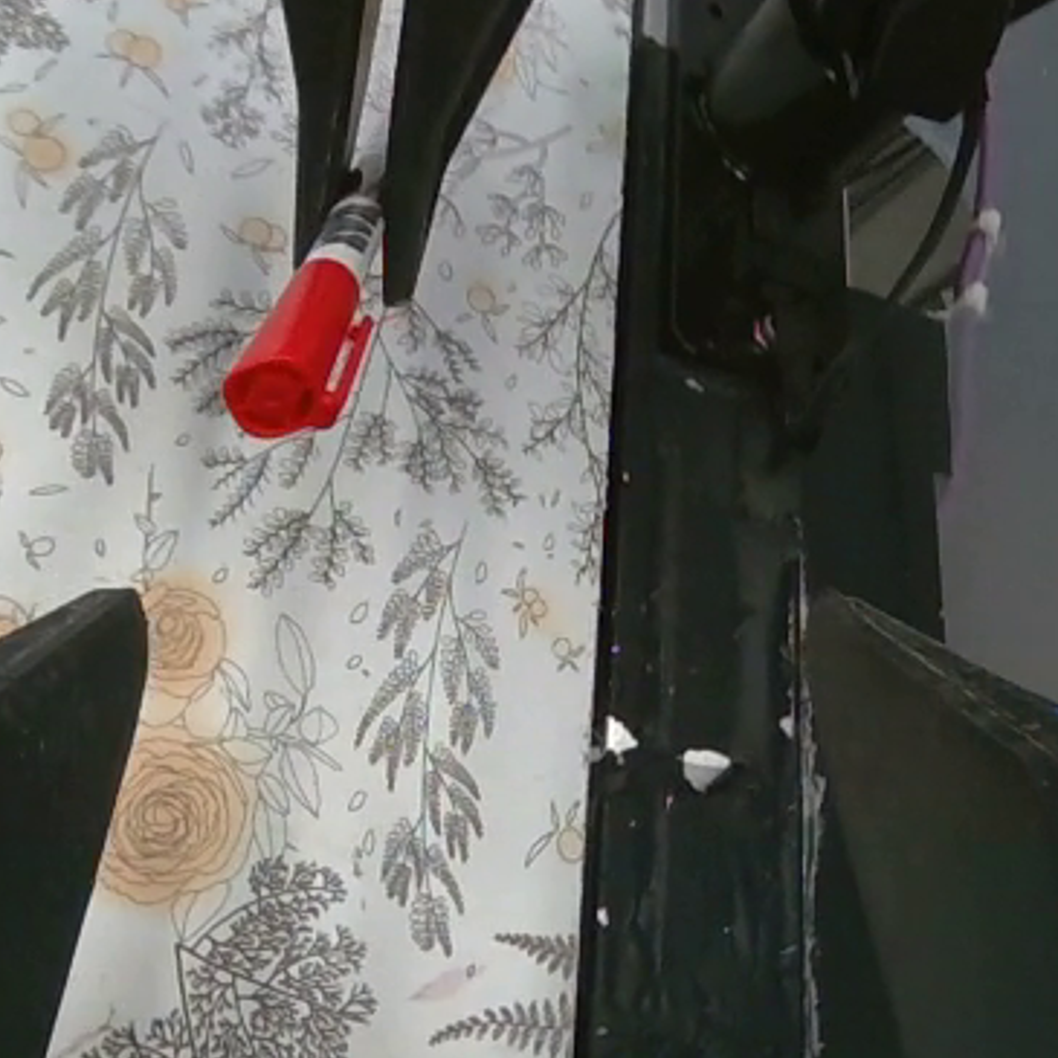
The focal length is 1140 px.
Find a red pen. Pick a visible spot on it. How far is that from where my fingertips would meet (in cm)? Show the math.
Where the fingertips would meet: pixel (477, 621), depth ≈ 14.9 cm
Red pen: pixel (294, 378), depth ≈ 14.2 cm
Ahead = object depth - fingertip depth = 14.2 - 14.9 = -0.7 cm
Right of the fingertips ≈ -2.3 cm
Down from the fingertips ≈ -3.1 cm
Straight-line distance = √(ahead² + right² + down²) = √((-0.7)² + (-2.3)² + (-3.1)²) = 3.9 cm
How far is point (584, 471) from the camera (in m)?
0.338
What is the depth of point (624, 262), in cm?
37.6
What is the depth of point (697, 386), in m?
0.365
